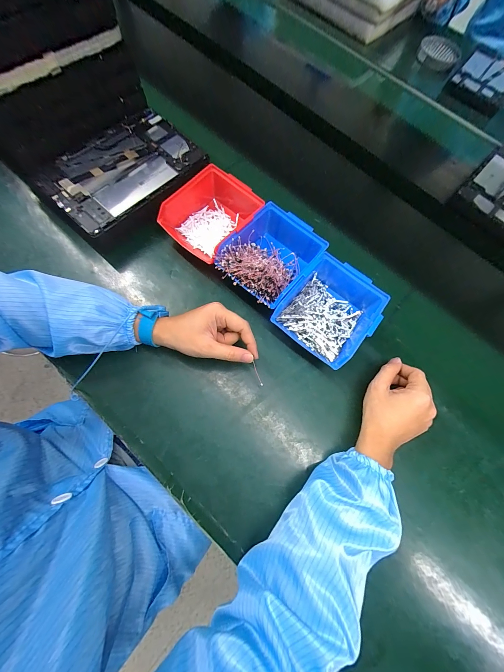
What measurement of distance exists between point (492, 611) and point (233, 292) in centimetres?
54.4

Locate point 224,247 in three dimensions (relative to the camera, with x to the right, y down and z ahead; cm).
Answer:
(-4.2, -13.3, 38.1)

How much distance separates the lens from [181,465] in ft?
1.125

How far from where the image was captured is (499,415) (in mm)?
390

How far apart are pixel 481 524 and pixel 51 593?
50.7 cm

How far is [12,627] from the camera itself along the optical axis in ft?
0.632

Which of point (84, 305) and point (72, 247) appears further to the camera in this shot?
point (72, 247)

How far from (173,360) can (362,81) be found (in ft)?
3.454

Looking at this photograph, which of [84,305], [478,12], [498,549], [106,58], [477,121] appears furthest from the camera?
[478,12]

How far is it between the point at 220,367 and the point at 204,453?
0.120 m

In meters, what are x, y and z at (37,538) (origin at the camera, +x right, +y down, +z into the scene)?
(-0.207, 0.195, 0.245)

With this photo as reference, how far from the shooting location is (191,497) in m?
0.331

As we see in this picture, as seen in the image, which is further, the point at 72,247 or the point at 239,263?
the point at 72,247

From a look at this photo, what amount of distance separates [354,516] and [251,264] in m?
0.352

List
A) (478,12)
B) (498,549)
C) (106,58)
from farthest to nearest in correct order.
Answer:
(478,12) → (106,58) → (498,549)

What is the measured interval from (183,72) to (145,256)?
2.417 ft

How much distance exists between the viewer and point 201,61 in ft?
2.337

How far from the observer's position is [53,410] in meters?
0.506

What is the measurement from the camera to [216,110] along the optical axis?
0.765 metres

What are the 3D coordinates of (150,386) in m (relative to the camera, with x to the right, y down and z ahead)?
(-0.147, 0.073, 0.369)

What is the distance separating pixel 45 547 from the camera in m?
0.247

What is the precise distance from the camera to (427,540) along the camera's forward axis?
33.8 cm

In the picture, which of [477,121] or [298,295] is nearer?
[298,295]
